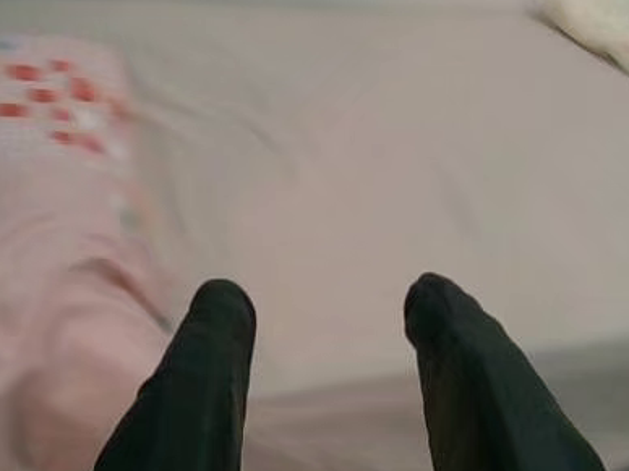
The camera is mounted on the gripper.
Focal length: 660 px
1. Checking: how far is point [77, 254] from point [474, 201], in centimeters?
55 centimeters.
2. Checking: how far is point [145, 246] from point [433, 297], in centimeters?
50 centimeters.
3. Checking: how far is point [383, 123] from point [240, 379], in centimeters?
92 centimeters.
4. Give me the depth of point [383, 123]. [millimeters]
973 millimeters.
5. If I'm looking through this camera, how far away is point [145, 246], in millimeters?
572 millimeters.
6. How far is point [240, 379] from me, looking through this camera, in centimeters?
8 centimeters.
